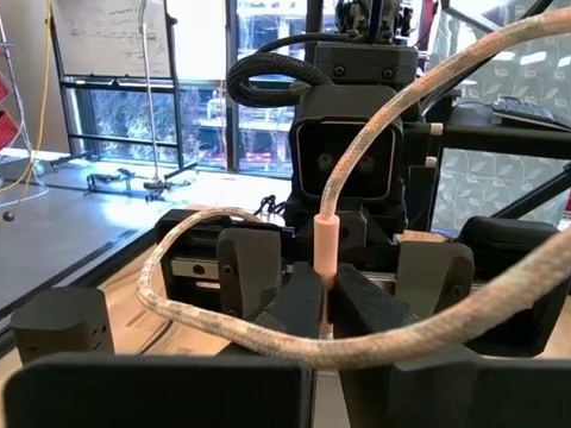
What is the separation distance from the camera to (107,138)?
3.737 m

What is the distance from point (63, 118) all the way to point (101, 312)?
4.098 m

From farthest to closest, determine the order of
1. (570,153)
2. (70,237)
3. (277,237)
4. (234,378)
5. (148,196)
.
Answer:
(148,196) > (70,237) > (570,153) > (277,237) > (234,378)

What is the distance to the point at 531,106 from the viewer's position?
1.067m

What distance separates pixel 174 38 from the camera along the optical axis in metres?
3.414

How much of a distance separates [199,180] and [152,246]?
2943mm

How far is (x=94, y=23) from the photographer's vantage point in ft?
11.287

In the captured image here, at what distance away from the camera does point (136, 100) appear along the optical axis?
11.877 ft

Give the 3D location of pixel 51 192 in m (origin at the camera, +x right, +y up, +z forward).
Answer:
(-2.138, 0.200, 3.530)

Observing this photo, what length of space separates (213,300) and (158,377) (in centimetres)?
16.7

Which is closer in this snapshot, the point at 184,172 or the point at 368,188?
the point at 368,188

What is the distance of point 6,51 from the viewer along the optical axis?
11.375 ft

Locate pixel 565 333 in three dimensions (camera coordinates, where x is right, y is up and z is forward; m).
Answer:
(0.399, -0.171, 0.537)

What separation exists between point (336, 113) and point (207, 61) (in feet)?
11.844

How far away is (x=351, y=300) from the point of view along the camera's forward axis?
3.16 inches

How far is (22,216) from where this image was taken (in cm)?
297.7

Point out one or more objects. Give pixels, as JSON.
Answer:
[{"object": "white braided cable", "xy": [441, 71]}]

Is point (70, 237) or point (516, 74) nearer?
point (516, 74)
